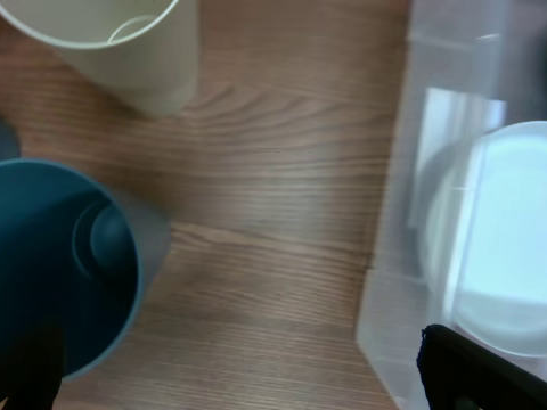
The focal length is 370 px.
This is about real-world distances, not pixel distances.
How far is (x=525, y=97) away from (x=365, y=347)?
267mm

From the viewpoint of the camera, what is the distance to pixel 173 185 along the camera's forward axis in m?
0.308

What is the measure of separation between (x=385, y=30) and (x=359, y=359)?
11.45 inches

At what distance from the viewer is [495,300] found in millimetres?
329

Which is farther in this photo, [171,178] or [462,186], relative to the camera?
[462,186]

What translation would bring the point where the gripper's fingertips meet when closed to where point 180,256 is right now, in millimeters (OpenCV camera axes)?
(-71, 10, 213)

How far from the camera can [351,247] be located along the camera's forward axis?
32.8cm

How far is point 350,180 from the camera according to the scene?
1.079 ft

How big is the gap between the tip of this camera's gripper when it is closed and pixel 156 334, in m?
0.241

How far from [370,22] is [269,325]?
0.280 meters

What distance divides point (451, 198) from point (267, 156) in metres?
0.166

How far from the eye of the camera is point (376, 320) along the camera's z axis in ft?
1.080

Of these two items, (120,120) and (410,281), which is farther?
(410,281)

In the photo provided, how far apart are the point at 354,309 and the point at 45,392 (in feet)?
0.917

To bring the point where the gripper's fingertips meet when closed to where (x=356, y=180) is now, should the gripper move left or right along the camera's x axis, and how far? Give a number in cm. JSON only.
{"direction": "right", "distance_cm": 8.0}

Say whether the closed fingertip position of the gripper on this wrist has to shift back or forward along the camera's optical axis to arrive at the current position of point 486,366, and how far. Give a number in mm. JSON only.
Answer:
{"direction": "back", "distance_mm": 21}

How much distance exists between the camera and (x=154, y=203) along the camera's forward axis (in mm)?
305

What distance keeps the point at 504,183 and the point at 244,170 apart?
0.729 ft

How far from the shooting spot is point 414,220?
335 mm

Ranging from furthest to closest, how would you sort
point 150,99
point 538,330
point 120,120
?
point 538,330
point 120,120
point 150,99

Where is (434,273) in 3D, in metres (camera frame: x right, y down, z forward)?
(0.139, 0.060, 0.330)

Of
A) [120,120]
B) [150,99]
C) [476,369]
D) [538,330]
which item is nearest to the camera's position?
[476,369]

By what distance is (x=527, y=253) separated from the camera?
0.333m

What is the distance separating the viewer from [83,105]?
11.72 inches

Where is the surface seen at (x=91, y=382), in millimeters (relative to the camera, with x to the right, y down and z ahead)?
(-153, 149, 298)

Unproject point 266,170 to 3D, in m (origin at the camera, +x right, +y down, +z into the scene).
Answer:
(-0.007, -0.030, 0.319)
